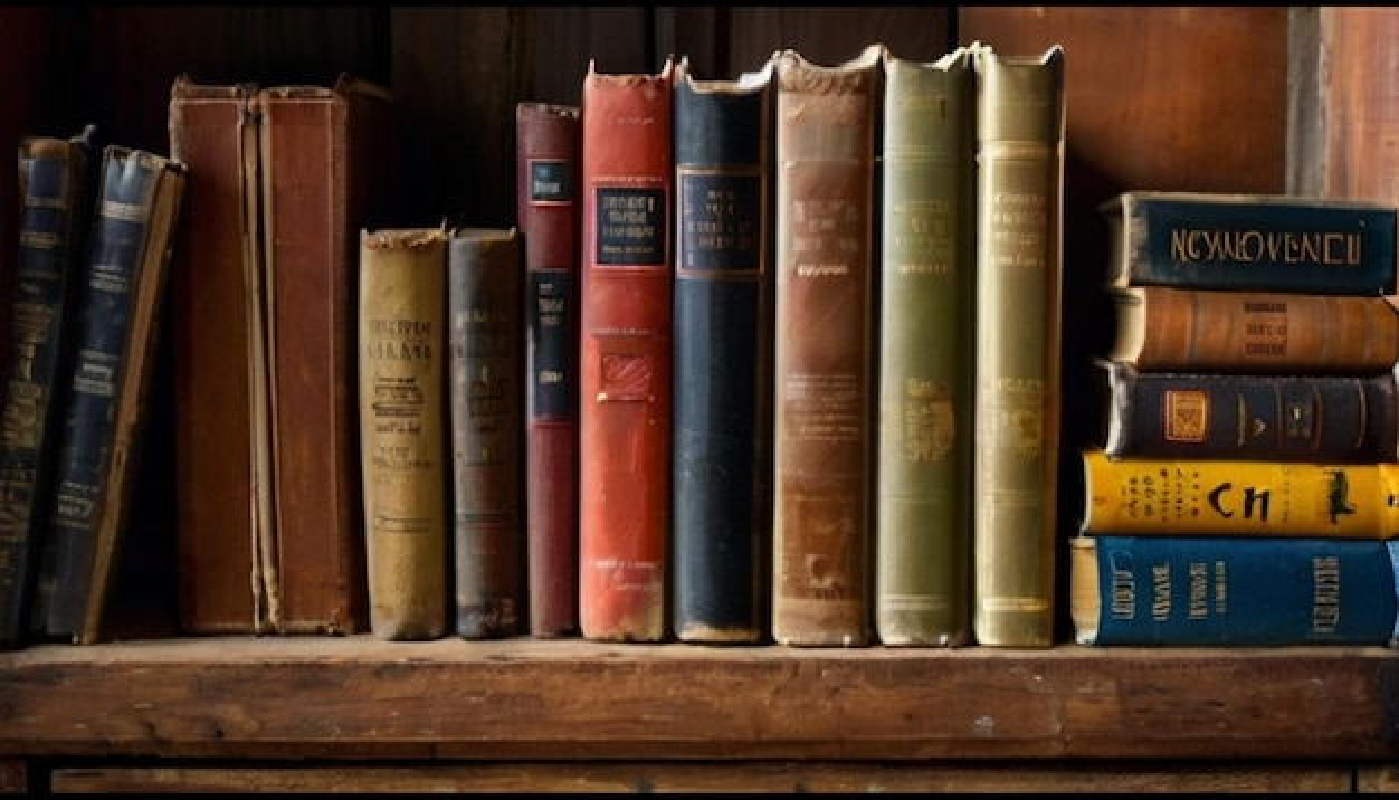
**Question:** Tell me the distance from the camera to the brown leather book near (825, 349). Use centimetres.
**Answer:** Approx. 95.3 cm.

**Question:** Need depth of the dark blue book near (720, 358) from the camera. Use centimetres.
**Answer:** Approx. 95.7 cm.

**Question:** Find the depth of the olive green book near (1017, 345). Use centimetres.
**Answer:** Approx. 95.1 cm.

**Question:** is the red book near (624, 358) closer than 200 cm to the camera
Write 1 for yes and 0 for no.
**Answer:** 1

**Question:** I want to know how far the spot at (97, 173) is from the camera. Use centimetres.
**Answer:** Approx. 96.5 cm.

**Question:** please estimate depth for the spot at (195, 611)
Use centimetres.
**Answer:** Approx. 98.3 cm.

**Question:** Looking at this photo, what's the depth of the spot at (924, 517) in centimetres?
**Answer:** Approx. 95.7 cm.

